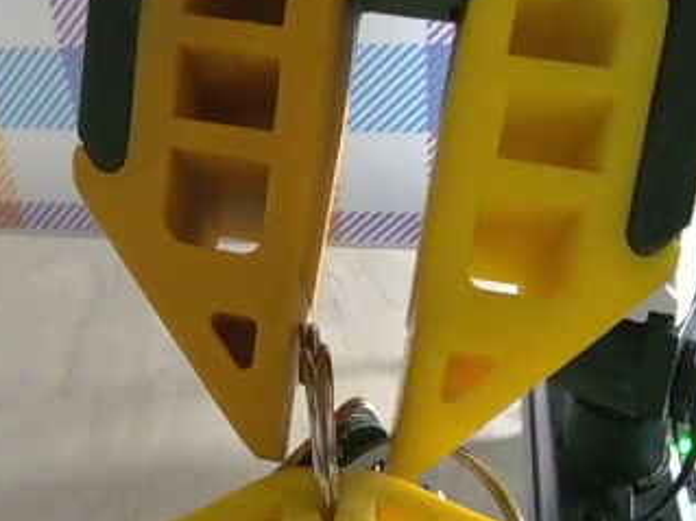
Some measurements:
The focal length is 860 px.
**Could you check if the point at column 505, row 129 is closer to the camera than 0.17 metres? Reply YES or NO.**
YES

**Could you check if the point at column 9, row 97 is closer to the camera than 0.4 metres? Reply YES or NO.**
NO

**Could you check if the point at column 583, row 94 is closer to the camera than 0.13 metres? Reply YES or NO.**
YES

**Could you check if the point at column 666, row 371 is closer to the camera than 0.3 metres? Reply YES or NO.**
NO

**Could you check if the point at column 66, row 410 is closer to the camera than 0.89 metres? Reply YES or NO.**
YES

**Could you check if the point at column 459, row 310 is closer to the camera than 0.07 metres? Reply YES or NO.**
NO

